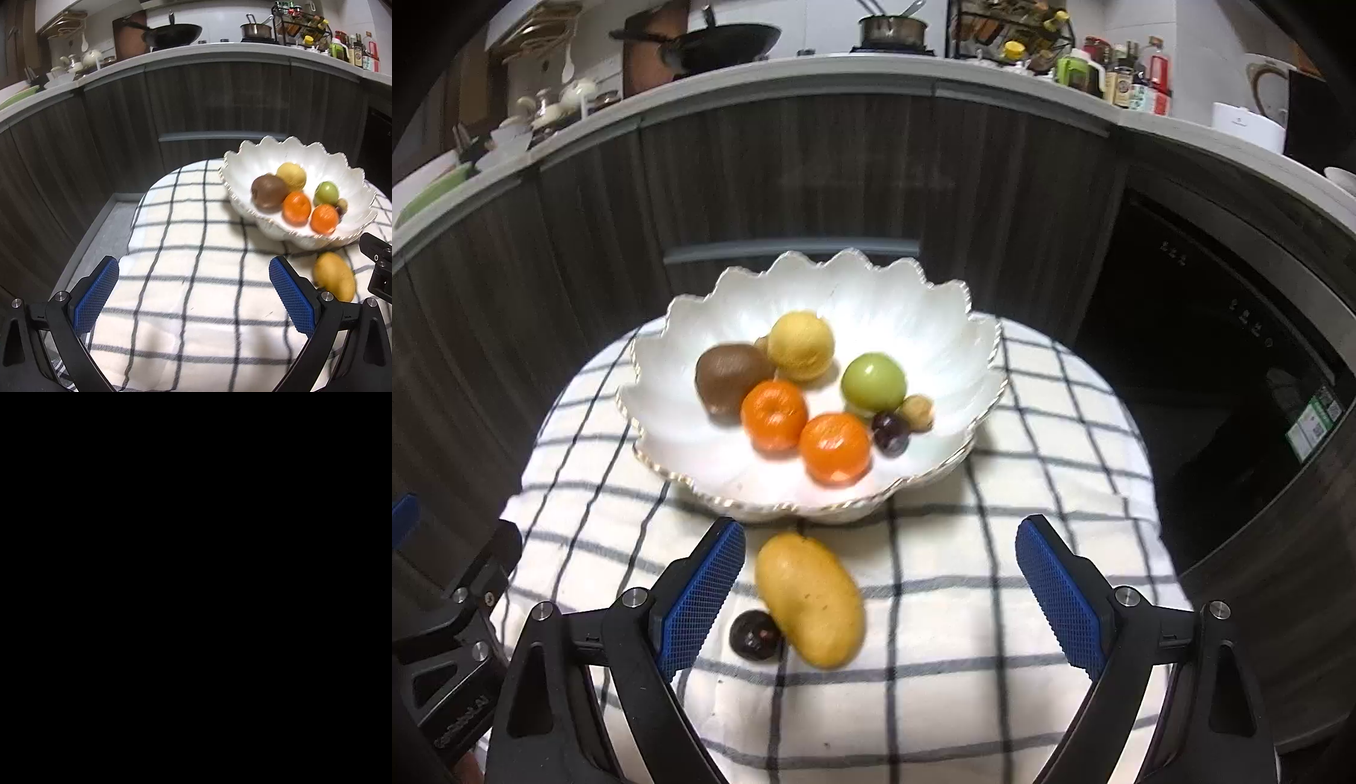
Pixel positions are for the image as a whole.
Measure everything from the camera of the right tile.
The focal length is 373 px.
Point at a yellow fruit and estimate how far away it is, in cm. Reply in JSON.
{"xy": [801, 345], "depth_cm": 27.5}
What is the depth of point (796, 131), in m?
0.531
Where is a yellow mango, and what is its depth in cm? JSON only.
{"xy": [811, 599], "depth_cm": 16.7}
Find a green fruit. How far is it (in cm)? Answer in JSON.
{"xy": [873, 382], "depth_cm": 25.2}
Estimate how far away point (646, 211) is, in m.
0.617
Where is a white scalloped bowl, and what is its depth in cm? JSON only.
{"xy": [952, 338], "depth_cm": 30.2}
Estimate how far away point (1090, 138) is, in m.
0.489
